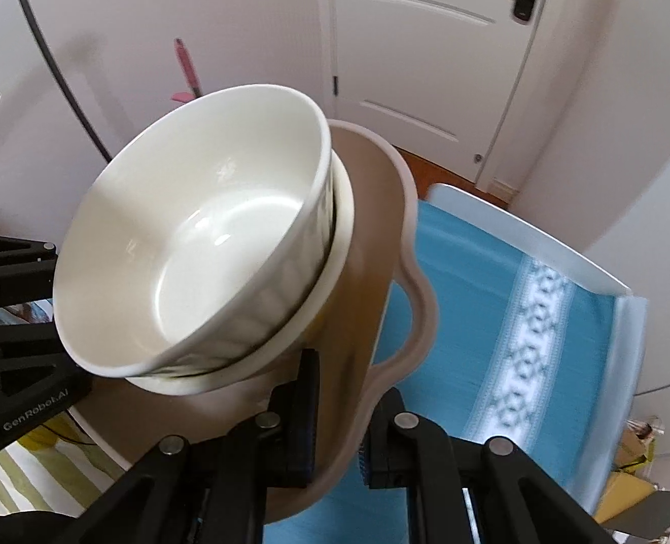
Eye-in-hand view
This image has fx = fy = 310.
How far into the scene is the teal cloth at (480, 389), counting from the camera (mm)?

Around 229 mm

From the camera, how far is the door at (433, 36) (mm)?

Around 825 mm

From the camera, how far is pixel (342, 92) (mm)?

Around 1266 mm

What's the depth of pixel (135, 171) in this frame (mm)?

Around 140 mm

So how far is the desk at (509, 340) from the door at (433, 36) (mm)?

Around 1074 mm

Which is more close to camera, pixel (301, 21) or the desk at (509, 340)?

The desk at (509, 340)

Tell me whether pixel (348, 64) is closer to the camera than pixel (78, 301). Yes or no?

No

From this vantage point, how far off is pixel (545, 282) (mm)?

Around 267 mm

